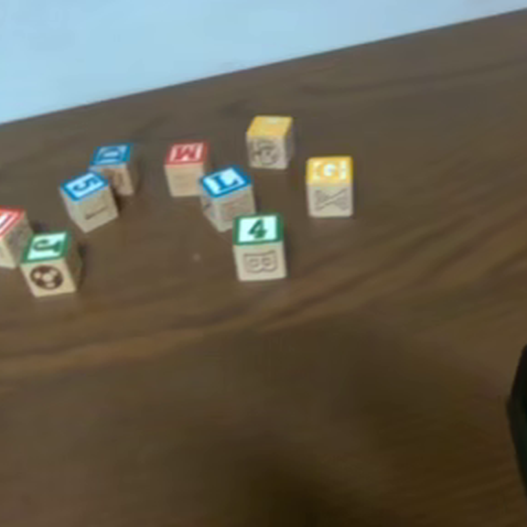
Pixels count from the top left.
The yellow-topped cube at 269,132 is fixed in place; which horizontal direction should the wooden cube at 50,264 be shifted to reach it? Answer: right
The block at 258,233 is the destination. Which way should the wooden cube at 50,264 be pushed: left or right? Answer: right
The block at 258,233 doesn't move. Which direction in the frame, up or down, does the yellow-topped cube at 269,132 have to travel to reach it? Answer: down
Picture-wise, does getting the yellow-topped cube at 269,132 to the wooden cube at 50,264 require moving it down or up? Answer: down
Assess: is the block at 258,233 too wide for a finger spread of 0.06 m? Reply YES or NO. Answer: NO
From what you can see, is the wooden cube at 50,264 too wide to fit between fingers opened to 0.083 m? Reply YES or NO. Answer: NO
